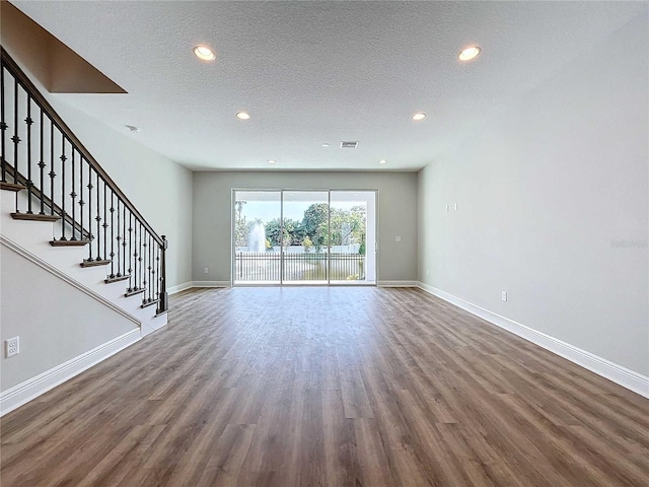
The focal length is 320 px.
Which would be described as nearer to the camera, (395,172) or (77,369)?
(77,369)

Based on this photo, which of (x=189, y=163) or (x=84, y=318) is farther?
(x=189, y=163)

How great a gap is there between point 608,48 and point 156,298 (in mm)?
5576

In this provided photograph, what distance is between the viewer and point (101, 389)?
2438 millimetres

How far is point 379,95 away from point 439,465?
3432 millimetres

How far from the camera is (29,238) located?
227 centimetres

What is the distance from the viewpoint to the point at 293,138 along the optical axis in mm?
5207

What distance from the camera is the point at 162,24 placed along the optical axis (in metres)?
2.46

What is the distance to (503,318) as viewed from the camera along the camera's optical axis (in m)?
4.12

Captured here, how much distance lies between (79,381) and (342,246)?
6056 millimetres

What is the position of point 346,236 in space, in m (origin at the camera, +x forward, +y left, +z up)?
(8.02, -0.54, 0.16)

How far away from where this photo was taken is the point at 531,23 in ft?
8.01

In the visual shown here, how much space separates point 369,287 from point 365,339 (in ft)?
13.4

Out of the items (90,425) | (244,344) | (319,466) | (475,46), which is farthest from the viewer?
(244,344)

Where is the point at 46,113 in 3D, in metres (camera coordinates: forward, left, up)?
(2.55, 2.21, 1.03)

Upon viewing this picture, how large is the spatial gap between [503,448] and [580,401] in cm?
98

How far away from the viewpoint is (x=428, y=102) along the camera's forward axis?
382 cm

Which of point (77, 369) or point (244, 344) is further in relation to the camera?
point (244, 344)

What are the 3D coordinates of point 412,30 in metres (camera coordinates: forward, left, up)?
(2.52, -0.69, 1.66)

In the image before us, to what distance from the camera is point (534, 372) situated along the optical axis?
8.96ft

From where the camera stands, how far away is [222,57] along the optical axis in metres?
2.88

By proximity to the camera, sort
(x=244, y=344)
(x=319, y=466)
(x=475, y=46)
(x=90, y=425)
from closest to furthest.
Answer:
(x=319, y=466) → (x=90, y=425) → (x=475, y=46) → (x=244, y=344)

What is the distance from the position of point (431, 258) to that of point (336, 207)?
257 cm
